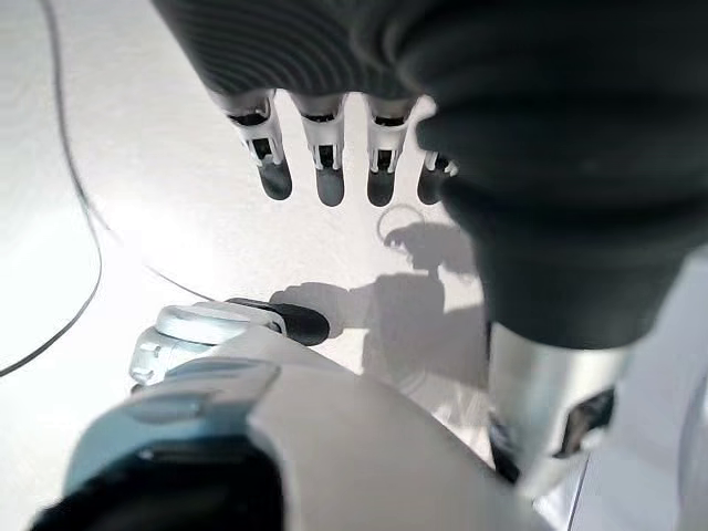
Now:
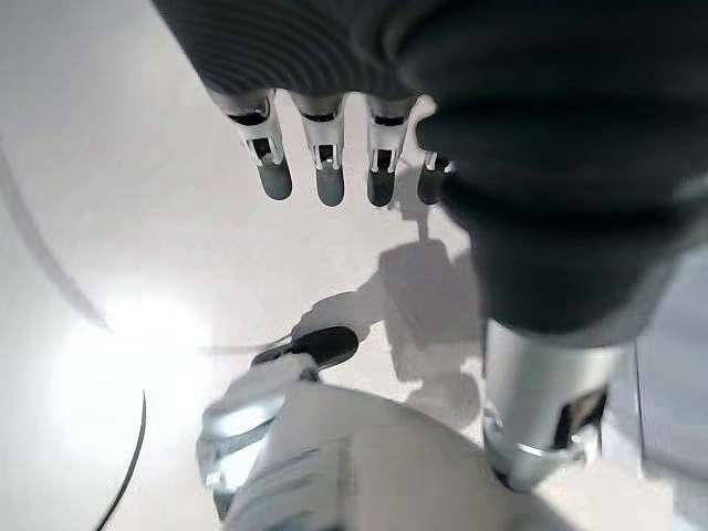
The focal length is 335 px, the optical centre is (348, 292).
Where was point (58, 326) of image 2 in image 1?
[52, 209]
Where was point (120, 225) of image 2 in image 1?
[149, 139]
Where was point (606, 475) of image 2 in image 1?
out of view
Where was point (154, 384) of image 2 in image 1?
[120, 298]
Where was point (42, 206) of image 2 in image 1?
[85, 95]
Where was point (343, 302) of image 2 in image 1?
[331, 290]
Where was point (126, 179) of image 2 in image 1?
[172, 101]
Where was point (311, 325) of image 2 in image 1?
[291, 299]
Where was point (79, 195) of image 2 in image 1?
[122, 98]
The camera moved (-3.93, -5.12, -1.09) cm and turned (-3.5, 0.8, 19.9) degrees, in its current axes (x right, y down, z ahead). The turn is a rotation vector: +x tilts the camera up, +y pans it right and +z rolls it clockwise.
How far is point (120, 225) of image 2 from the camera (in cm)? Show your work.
Match in image 1: (149, 139)
Lens distortion: small
Without the rotation = (149, 139) rotated by (3.5, -0.8, -19.9) degrees = (93, 194)
Parallax in y = 194 - 225 = -31 px
Pixels from centre = 194 - 292 = -98 px
Depth = (focal length · move down - pixels from centre · move ahead) / parallax = (335 · (-5.12) - (-98) · (-1.09)) / (-31) = (-1715.2 - 106.82) / (-31) = -1822.02 / (-31) = 58.8 cm
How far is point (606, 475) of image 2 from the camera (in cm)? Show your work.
Match in image 1: out of view, so can't triangulate
Depth ≈ 80.7 cm
